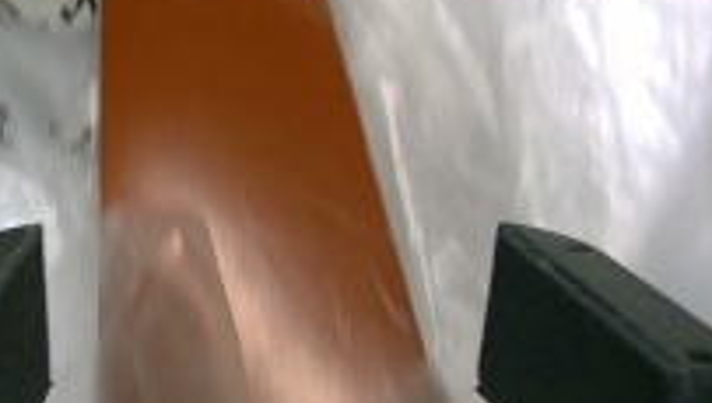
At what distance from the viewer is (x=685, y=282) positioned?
0.194 m

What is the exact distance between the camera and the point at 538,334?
0.304 ft

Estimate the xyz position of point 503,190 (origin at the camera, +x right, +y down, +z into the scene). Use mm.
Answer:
(37, -2, 208)

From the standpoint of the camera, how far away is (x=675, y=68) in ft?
0.763

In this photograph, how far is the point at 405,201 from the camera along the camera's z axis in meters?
0.203

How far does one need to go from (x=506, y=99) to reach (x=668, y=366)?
15.8cm

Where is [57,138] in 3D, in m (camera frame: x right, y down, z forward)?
(-0.081, -0.018, 0.198)

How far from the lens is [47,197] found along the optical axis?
0.615 feet

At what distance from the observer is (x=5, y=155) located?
19.5 centimetres

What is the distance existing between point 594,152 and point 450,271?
54 mm

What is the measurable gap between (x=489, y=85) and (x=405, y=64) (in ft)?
0.078

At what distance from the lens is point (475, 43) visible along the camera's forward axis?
232mm

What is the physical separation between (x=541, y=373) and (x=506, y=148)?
13.0cm

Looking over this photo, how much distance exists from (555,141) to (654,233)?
34 mm

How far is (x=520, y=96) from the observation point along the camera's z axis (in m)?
0.224

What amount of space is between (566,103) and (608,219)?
3.7 centimetres

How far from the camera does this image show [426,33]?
233 millimetres

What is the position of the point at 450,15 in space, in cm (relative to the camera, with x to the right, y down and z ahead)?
(2.6, -5.5, 23.6)
